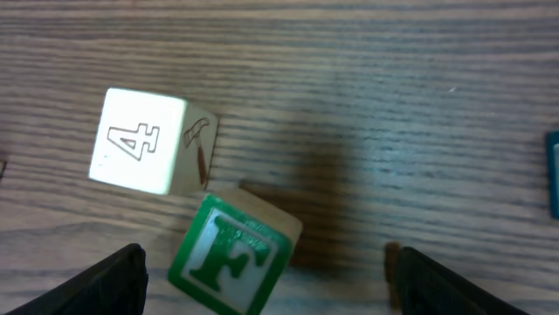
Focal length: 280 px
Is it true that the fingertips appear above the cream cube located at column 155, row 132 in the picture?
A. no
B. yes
A
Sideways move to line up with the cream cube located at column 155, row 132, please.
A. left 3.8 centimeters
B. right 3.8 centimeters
A
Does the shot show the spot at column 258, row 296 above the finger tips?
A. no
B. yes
A
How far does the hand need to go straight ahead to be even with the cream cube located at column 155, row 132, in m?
0.011 meters
